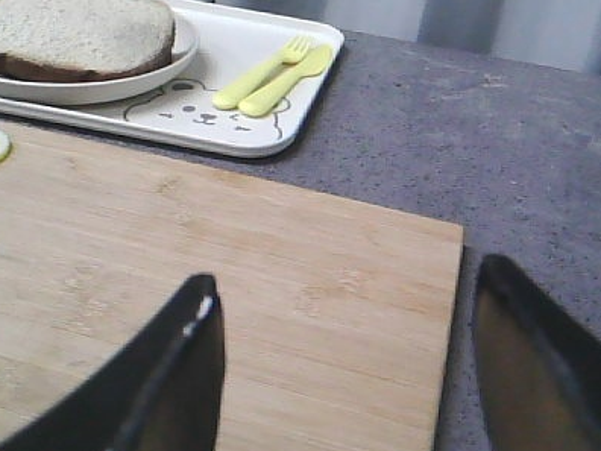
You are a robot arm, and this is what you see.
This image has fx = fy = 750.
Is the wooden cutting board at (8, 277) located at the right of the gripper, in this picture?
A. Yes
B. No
B
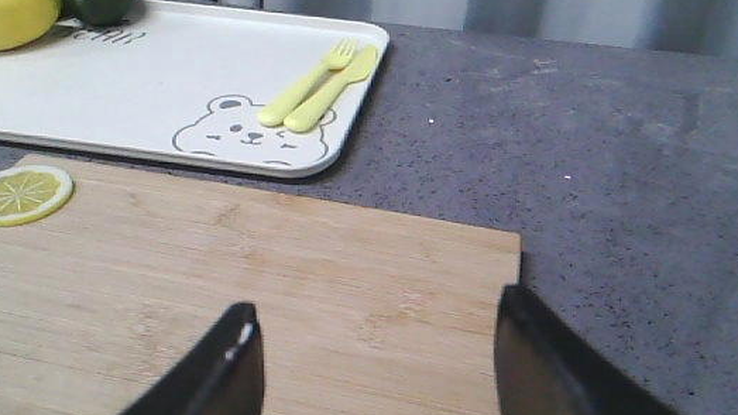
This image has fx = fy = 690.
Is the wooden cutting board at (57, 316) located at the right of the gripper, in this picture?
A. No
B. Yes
A
